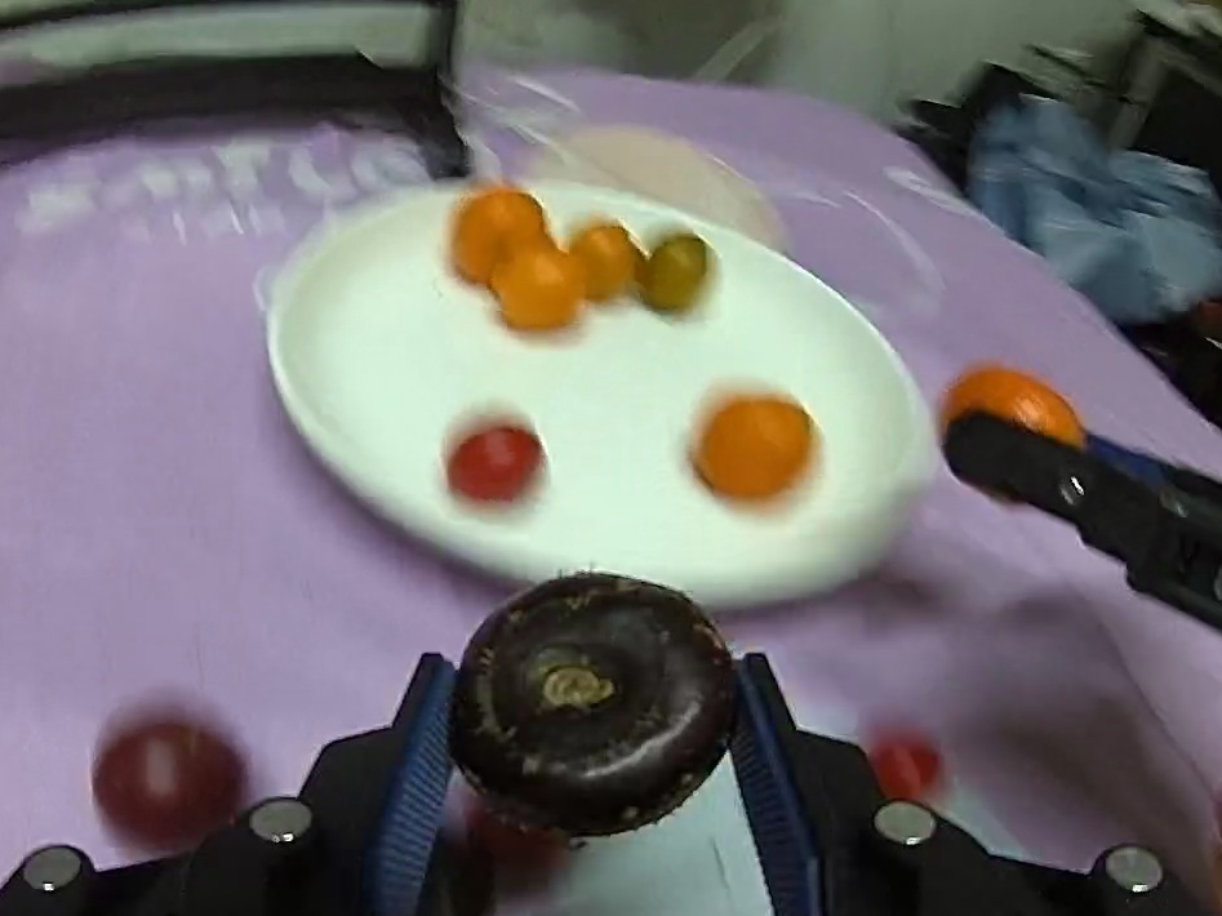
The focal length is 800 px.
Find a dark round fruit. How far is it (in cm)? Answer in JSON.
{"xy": [592, 696], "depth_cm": 10.6}
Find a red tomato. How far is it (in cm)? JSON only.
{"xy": [493, 462], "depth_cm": 23.2}
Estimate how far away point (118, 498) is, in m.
0.224
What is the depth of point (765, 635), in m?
0.243
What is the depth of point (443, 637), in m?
0.218
